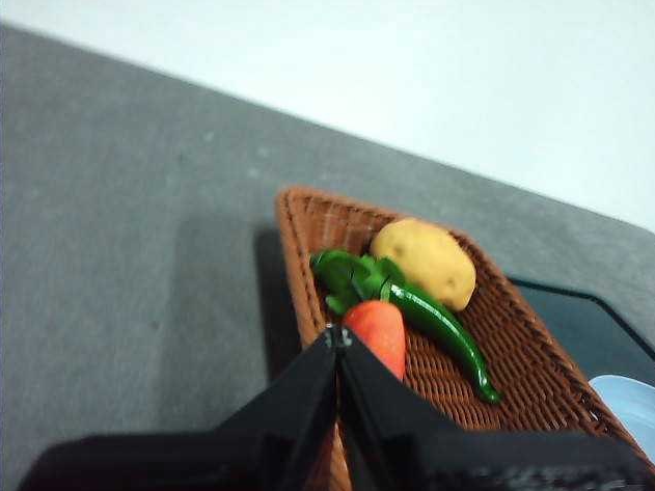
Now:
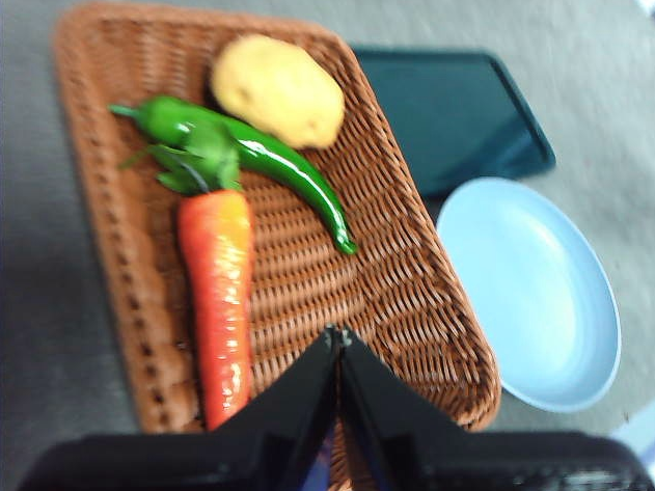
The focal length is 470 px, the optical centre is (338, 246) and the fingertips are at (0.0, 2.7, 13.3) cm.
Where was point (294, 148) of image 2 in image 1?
[436, 300]
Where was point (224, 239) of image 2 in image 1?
[382, 332]
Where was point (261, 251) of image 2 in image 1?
[406, 377]
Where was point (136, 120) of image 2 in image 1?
[314, 260]
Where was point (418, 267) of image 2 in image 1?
[573, 412]
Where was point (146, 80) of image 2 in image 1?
[322, 243]
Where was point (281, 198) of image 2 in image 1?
[425, 346]
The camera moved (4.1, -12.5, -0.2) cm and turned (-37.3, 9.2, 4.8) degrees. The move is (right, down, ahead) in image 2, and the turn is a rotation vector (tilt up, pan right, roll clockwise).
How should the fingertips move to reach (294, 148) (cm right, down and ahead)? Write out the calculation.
In image 1: (436, 300)
Lens distortion: small
Without the rotation = (436, 300) rotated by (37.3, -9.2, -4.8) degrees = (356, -38)
Shift in y = -38 - 148 = -186 px
Pixels from centre = -38 - 246 = -284 px
Depth = (focal length * move down - pixels from centre * move ahead) / shift = (470 * (-12.5) - (-284) * (-0.2)) / (-186) = (-5875 - 56.8) / (-186) = -5931.8 / (-186) = 31.9 cm
Right of the camera = (x - centre x) * depth / focal length = (294 - 338) * 31.9 / 470 = -3.0 cm
Down from the camera = (y - centre y) * depth / focal length = (148 - 246) * 31.9 / 470 = -6.7 cm
From the fingertips = (right, down, depth) - fingertips = (-3.0, -6.7, 31.9) - (0.0, 2.7, 13.3) = (-3.0, -9.4, 18.6) cm
Would closing now pinch that exact spot? no
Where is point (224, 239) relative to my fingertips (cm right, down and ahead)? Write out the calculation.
In image 1: (382, 332)
Lens distortion: small
Without the rotation = (382, 332) rotated by (37.3, -9.2, -4.8) degrees = (298, 6)
Shift in y = 6 - 239 = -233 px
Pixels from centre = 6 - 246 = -240 px
Depth = (focal length * move down - pixels from centre * move ahead) / shift = (470 * (-12.5) - (-240) * (-0.2)) / (-233) = (-5875 - 48) / (-233) = -5923 / (-233) = 25.4 cm
Right of the camera = (x - centre x) * depth / focal length = (224 - 338) * 25.4 / 470 = -6.2 cm
Down from the camera = (y - centre y) * depth / focal length = (239 - 246) * 25.4 / 470 = -0.4 cm
From the fingertips = (right, down, depth) - fingertips = (-6.2, -0.4, 25.4) - (0.0, 2.7, 13.3) = (-6.2, -3.1, 12.1) cm
Would closing now pinch that exact spot? no
